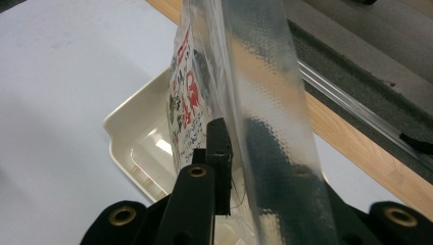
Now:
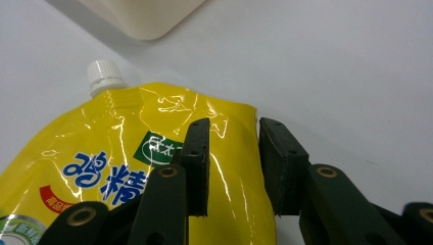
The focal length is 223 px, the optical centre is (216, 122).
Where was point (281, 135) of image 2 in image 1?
on the gripper
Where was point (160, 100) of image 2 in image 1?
out of view
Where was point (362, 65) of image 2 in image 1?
out of view
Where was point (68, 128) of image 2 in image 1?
out of view
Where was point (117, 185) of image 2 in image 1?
out of view
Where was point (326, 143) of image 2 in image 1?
out of view
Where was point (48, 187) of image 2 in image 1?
out of view
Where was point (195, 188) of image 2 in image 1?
on the gripper
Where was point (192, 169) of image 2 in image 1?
on the gripper
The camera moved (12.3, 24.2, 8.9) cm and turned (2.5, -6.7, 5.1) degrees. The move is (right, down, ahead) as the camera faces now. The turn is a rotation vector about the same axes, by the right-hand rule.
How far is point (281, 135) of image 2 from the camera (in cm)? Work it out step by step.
Same point in image 1: it moves with the camera, so can't triangulate
Depth by eye ≈ 8.4 cm
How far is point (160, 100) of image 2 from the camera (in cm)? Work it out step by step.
Same point in image 1: out of view, so can't triangulate
Depth by eye ≈ 14.1 cm
